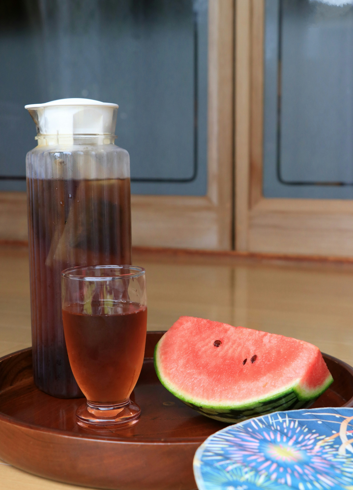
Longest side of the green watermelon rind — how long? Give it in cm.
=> about 13.5 cm
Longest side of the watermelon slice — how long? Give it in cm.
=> about 15.4 cm
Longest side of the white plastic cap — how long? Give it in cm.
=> about 7.6 cm
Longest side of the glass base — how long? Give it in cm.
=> about 5.4 cm
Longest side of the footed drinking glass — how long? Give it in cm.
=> about 13.6 cm
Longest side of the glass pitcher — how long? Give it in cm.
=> about 27.2 cm
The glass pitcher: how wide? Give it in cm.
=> about 9.5 cm
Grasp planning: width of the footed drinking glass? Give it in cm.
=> about 6.7 cm
